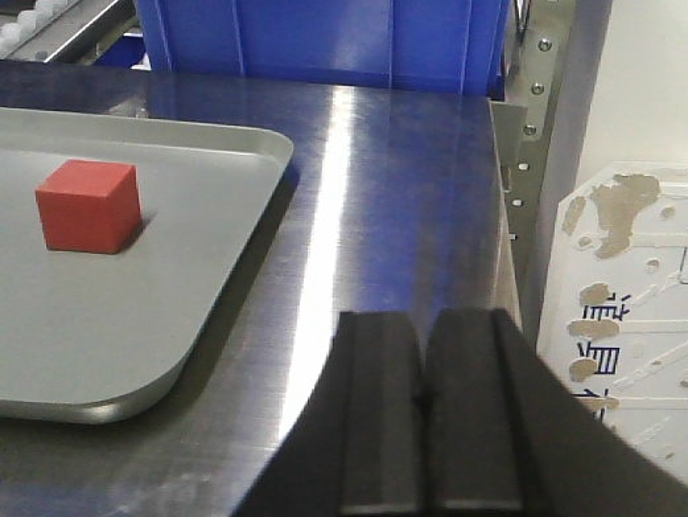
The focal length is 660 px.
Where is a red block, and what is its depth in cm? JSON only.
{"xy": [89, 206], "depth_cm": 32.3}
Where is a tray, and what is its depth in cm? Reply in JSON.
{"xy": [101, 328], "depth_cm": 29.9}
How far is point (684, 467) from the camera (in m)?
1.049
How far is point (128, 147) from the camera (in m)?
0.442
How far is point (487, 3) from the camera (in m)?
0.557
